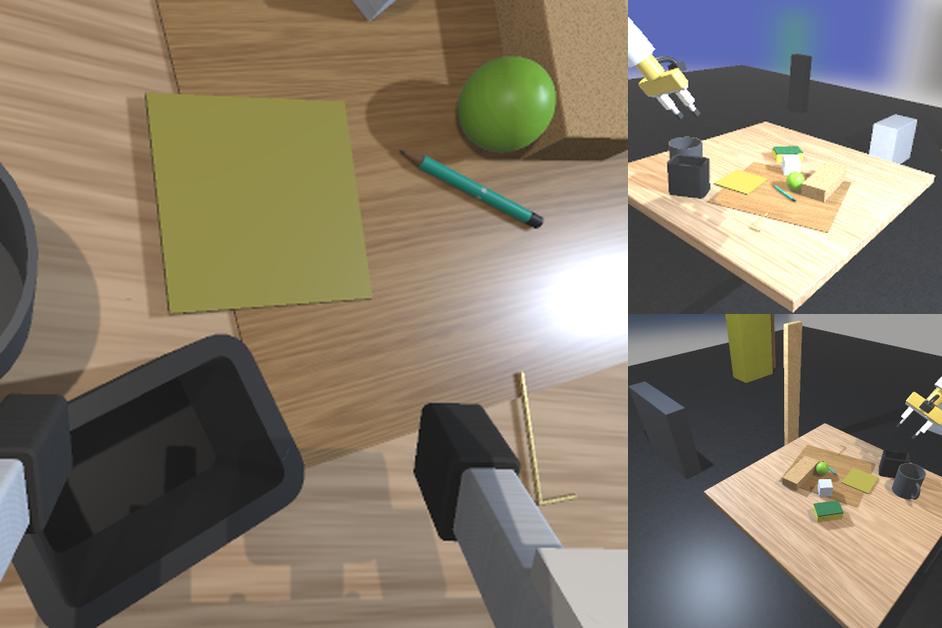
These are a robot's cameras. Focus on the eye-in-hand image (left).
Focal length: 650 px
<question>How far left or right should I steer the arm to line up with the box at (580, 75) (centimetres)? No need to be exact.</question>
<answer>Roughly 19 cm to the right.</answer>
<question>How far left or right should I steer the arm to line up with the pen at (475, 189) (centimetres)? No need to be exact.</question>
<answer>Roughly 13 cm to the right.</answer>
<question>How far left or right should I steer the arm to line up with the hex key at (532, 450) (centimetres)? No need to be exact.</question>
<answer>Roughly 16 cm to the right.</answer>
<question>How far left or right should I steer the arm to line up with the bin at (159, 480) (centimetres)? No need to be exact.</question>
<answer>Roughly 4 cm to the left.</answer>
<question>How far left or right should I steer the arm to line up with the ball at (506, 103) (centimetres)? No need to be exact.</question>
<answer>Roughly 13 cm to the right.</answer>
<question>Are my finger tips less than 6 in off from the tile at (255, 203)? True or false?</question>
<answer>false</answer>
